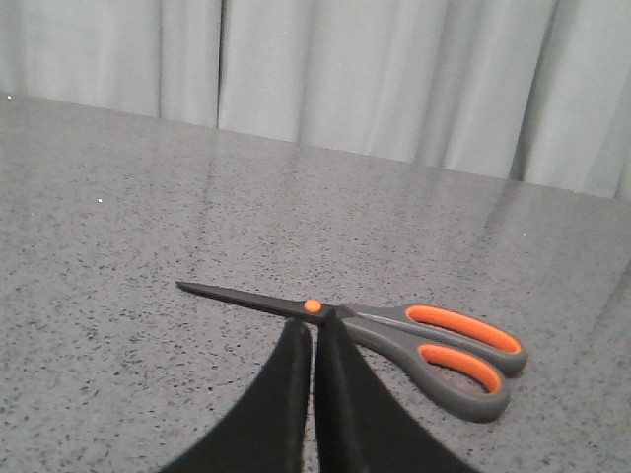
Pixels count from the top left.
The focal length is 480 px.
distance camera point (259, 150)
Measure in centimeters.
56
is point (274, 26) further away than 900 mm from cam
No
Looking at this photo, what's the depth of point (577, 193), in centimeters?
65
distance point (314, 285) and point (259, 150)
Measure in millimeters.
284
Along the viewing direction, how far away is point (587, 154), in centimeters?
64
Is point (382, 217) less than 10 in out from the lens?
No
